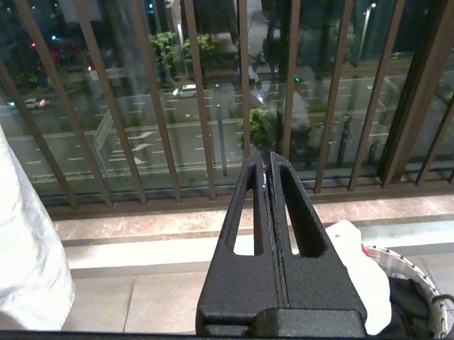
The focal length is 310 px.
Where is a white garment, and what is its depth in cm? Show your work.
Pixel: (368, 276)
Edges: (343, 220), (385, 326)
Apparent span = √((385 - 343)² + (326 - 220)²) = 114 px
Actual span ≈ 29.2 cm
Distance from the camera = focal length · actual span / apparent span = 310 · 29.2 / 114 = 79.4 cm
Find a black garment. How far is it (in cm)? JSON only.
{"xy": [408, 326], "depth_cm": 79.4}
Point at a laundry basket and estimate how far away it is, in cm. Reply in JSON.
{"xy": [395, 264], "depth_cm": 94.0}
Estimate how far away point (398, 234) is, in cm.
123.4
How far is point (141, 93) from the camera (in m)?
0.885
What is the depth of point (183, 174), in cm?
111.4
